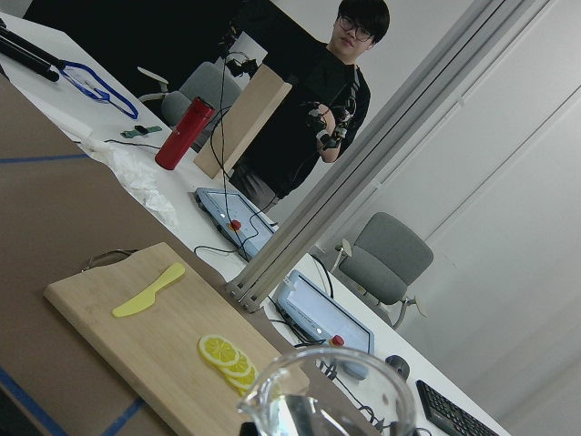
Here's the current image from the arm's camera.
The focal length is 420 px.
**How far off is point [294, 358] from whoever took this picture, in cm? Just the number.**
16.9

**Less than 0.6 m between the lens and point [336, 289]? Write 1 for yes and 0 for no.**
0

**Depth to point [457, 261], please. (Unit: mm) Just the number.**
2527

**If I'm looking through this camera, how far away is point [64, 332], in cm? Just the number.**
47.5

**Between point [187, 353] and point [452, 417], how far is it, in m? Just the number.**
0.920

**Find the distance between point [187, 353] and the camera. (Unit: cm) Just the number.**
54.9

